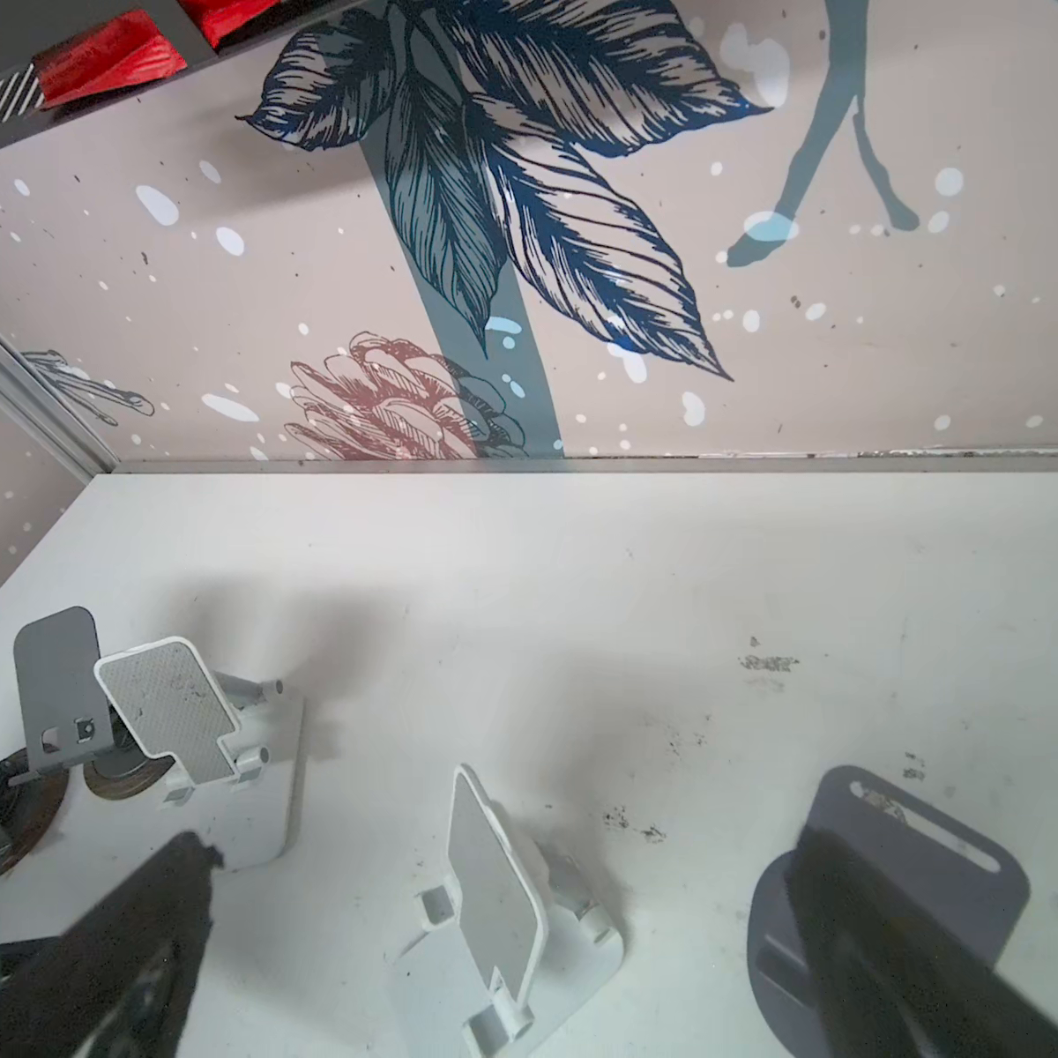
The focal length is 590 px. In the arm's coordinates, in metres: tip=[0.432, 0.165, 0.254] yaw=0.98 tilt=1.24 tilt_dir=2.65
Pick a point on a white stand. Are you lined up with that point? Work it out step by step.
White stand: at (498, 898)
Spot straight below the gripper: (653, 1037)
Gap right in the image ≈ -0.042 m
Gap up in the image ≈ 0.030 m
Image right, in the arm's axes = (cos(yaw), sin(yaw)) = (cos(0.98), sin(0.98)) = (0.557, 0.830)
Image up, in the arm's axes = (-sin(yaw), cos(yaw)) = (-0.830, 0.557)
Move = gap right × image right + gap up × image up = -0.042 × (0.557, 0.830) + 0.030 × (-0.830, 0.557) = (-0.048, -0.018) m
Target = tip + move = (0.432, 0.165) + (-0.048, -0.018) = (0.384, 0.147) m
Distance to move = √((-0.048)² + (-0.018)²) = 0.051 m
Lined up (within 0.02 m)? 0.051 ≥ 0.02, so no
